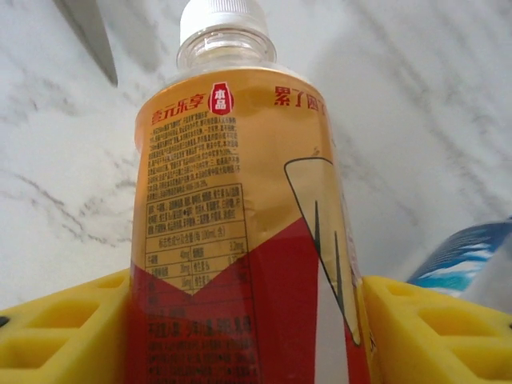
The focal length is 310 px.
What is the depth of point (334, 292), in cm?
6.4
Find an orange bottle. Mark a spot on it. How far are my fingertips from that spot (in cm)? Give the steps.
Where the fingertips would meet: pixel (258, 288), depth ≈ 9.5 cm
Orange bottle: pixel (246, 278), depth ≈ 6.2 cm
Ahead = object depth − fingertip depth = 6.2 − 9.5 = -3.3 cm
Right of the fingertips ≈ -0.3 cm
Down from the fingertips ≈ -1.3 cm
Straight-line distance = √(ahead² + right² + down²) = √((-3.3)² + (-0.3)² + (-1.3)²) = 3.6 cm
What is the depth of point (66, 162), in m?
0.13
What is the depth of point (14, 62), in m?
0.13
